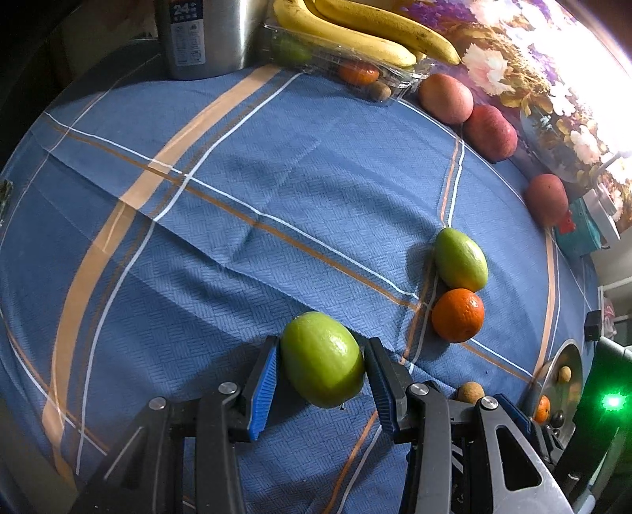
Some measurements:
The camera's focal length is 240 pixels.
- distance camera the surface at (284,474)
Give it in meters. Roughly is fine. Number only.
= 0.12
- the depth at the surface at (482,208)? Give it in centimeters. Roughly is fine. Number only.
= 21
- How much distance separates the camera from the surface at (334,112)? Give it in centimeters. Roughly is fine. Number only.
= 19
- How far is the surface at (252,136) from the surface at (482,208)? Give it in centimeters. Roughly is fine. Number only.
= 23
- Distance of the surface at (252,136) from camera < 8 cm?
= no
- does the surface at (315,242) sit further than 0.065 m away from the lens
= yes
